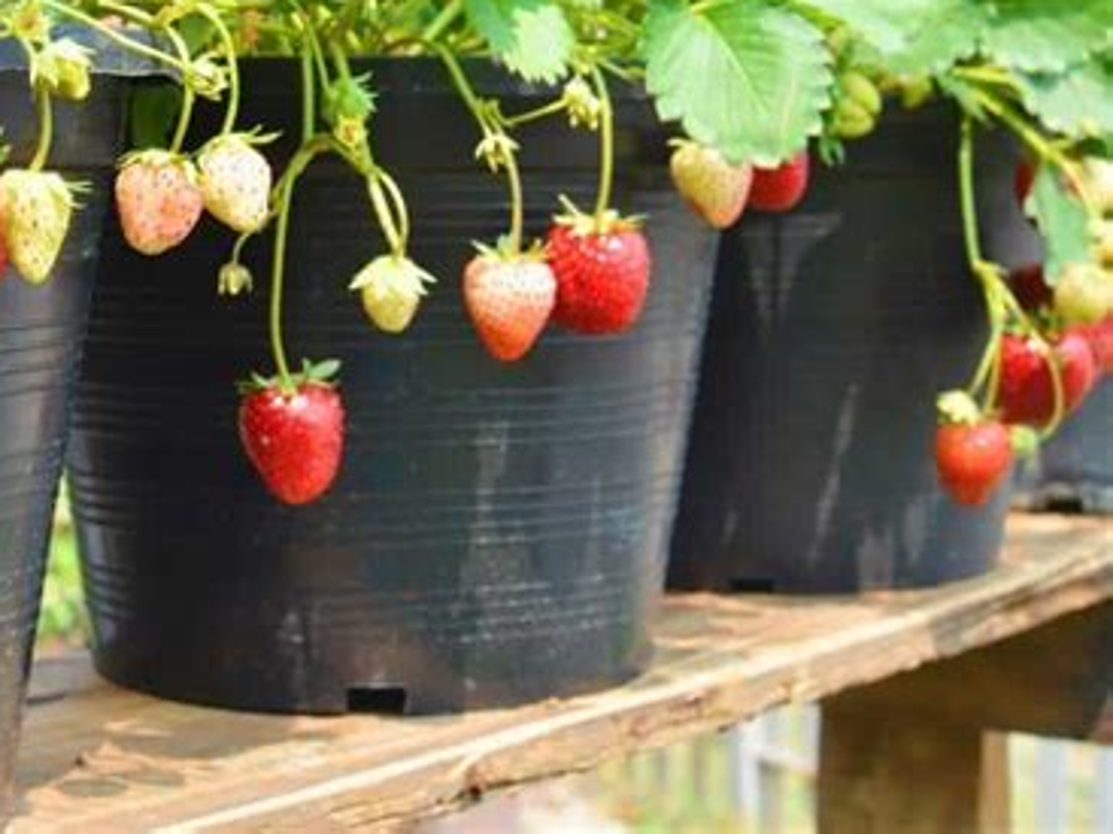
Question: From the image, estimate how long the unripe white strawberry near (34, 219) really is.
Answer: ~0.03 m

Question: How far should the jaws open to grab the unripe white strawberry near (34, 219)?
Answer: ~0.02 m

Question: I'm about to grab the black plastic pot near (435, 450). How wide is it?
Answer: ~0.26 m

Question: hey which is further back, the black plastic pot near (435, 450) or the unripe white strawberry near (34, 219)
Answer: the black plastic pot

